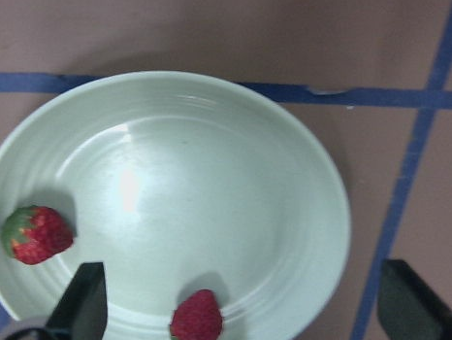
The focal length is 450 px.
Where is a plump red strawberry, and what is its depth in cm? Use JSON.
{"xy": [36, 233], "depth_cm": 23.3}
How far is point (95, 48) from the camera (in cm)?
21.8
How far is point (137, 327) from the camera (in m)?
0.288
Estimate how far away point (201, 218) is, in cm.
25.8
